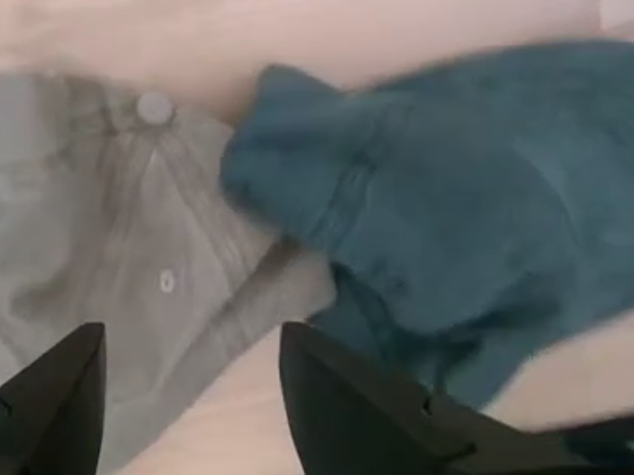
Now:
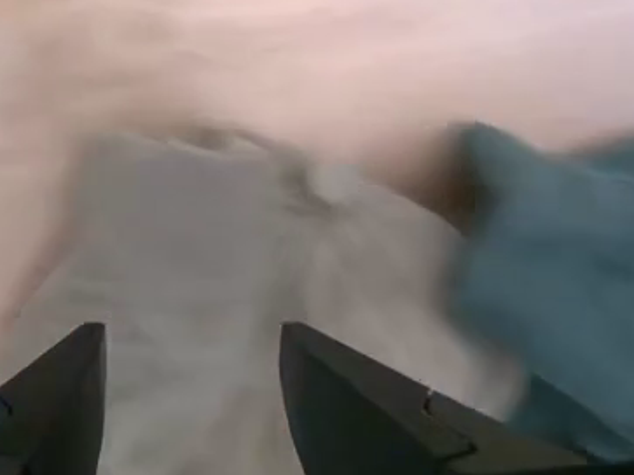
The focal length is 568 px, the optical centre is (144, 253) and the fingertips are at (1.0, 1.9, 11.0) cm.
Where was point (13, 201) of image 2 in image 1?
out of view
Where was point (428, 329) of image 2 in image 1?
[217, 206]
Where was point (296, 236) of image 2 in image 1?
[135, 147]
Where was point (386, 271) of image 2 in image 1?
[192, 169]
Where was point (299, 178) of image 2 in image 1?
[133, 107]
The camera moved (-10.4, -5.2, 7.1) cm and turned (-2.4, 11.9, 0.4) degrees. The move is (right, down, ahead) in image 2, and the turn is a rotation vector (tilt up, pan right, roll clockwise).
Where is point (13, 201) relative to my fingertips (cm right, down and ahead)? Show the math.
In image 1: out of view, so can't triangulate
Depth ≈ 17.3 cm
Right of the camera = (x - centre x) × depth / focal length = (13 - 144) × 17.3 / 568 = -4.0 cm
Down from the camera = (y - centre y) × depth / focal length = (201 - 253) × 17.3 / 568 = -1.6 cm
From the fingertips = (right, down, depth) - fingertips = (-4.0, -1.6, 17.3) - (1.0, 1.9, 11.0) = (-5.0, -3.5, 6.3) cm
Between the fingers? no
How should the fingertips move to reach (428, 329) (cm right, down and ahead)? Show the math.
In image 1: (217, 206)
Lens distortion: small
With the camera's turn undone = (217, 206) rotated by (2.4, -11.9, -0.4) degrees = (98, 182)
Parallax in x = 98 - 428 = -330 px
Pixels from centre = 98 - 144 = -46 px
Depth = (focal length × move right - pixels from centre × move ahead) / parallax = (568 × (-10.4) - (-46) × 7.1) / (-330) = (-5907.2 - (-326.6)) / (-330) = -5580.6 / (-330) = 16.9 cm
Right of the camera = (x - centre x) × depth / focal length = (428 - 144) × 16.9 / 568 = 8.4 cm
Down from the camera = (y - centre y) × depth / focal length = (329 - 253) × 16.9 / 568 = 2.3 cm
From the fingertips = (right, down, depth) - fingertips = (8.4, 2.3, 16.9) - (1.0, 1.9, 11.0) = (7.4, 0.4, 5.9) cm
Between the fingers? no
